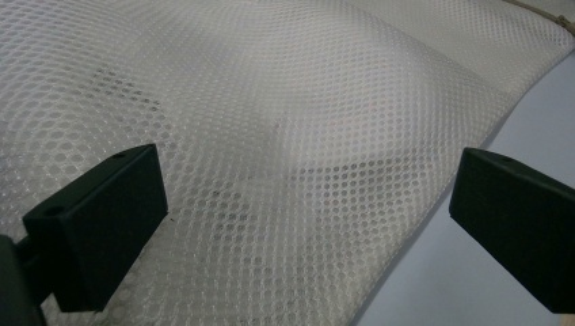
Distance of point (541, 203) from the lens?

6.6 centimeters

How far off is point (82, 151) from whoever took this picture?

10.2 centimeters

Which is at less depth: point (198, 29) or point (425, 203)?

Point (425, 203)

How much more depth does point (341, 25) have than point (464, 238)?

5.6 centimeters

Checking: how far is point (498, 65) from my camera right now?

22.2 centimeters

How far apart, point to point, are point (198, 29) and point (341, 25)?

9.6 centimeters

